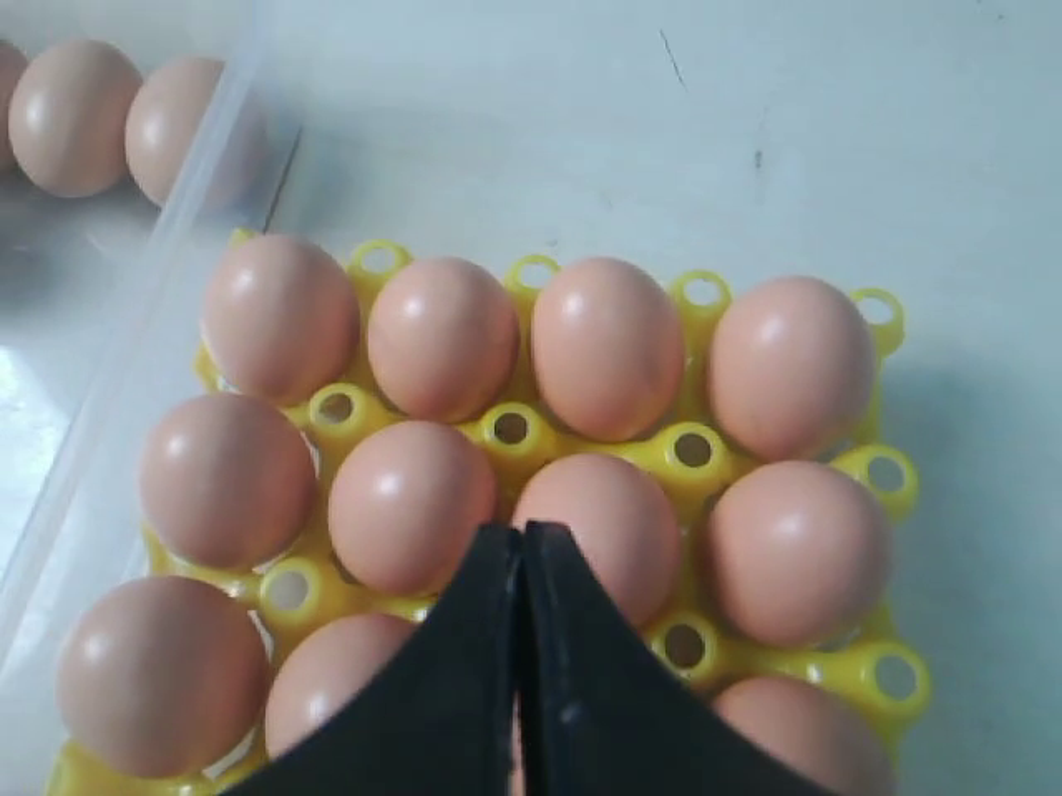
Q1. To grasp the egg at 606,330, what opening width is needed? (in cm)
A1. 3.9 centimeters

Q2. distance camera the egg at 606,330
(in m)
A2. 0.202 meters

